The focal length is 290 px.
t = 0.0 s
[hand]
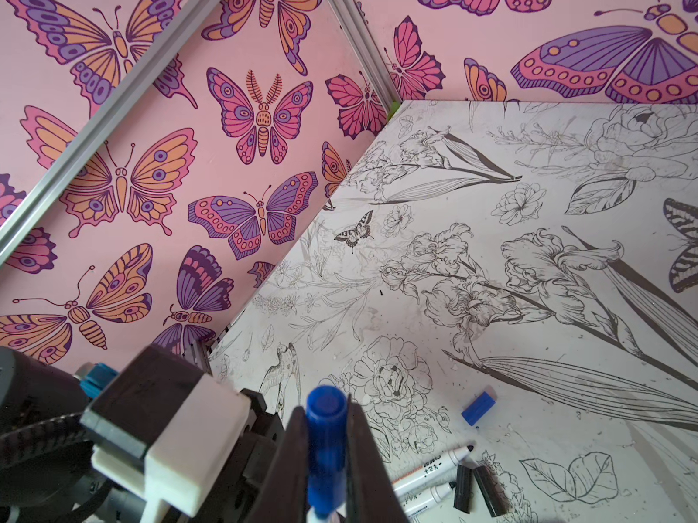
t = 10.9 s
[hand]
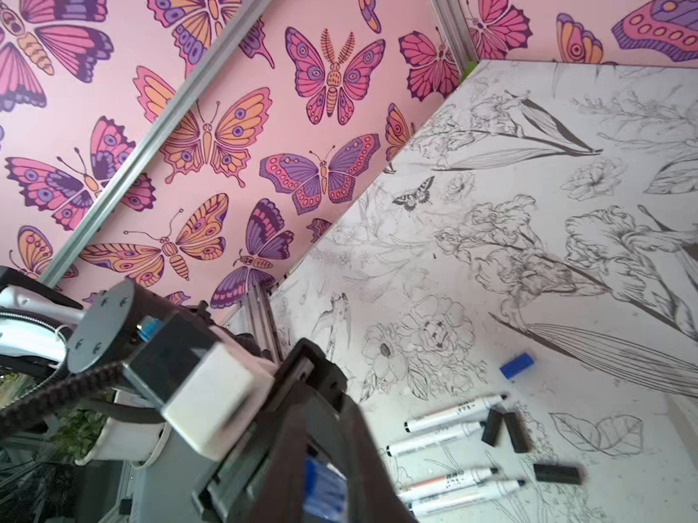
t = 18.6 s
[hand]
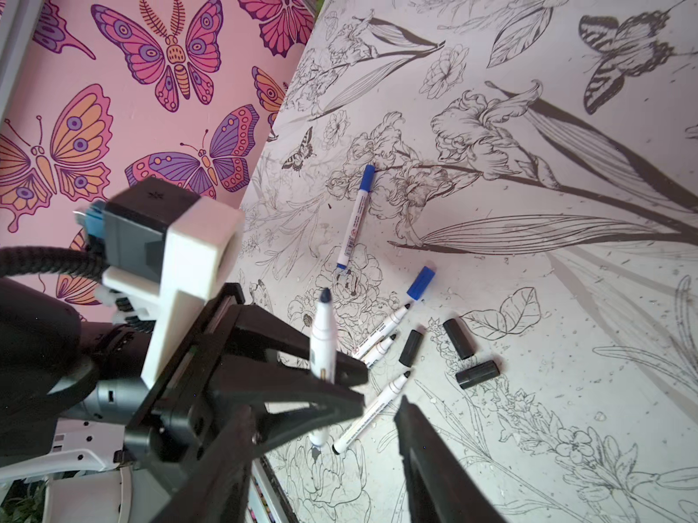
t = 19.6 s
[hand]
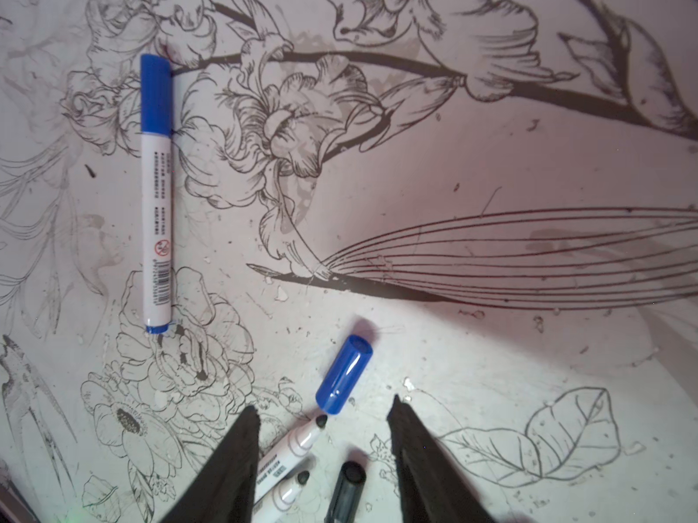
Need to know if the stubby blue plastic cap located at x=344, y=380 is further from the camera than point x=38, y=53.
No.

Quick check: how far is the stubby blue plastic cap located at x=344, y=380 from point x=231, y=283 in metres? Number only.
0.076

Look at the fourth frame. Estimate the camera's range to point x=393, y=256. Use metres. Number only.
0.130

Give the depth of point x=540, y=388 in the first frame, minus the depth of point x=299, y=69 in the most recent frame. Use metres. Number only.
0.182

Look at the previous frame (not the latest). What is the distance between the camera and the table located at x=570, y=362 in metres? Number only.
0.244

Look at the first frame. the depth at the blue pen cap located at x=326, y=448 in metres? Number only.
0.085

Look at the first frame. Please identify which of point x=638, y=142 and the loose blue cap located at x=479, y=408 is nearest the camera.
loose blue cap located at x=479, y=408

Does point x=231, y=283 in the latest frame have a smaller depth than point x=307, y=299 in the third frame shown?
Yes.

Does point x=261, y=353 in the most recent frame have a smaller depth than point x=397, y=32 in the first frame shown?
Yes.

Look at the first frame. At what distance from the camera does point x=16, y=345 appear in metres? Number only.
0.491

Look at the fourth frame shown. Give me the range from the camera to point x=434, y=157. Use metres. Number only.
0.119

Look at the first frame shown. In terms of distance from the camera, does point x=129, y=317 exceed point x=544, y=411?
Yes.

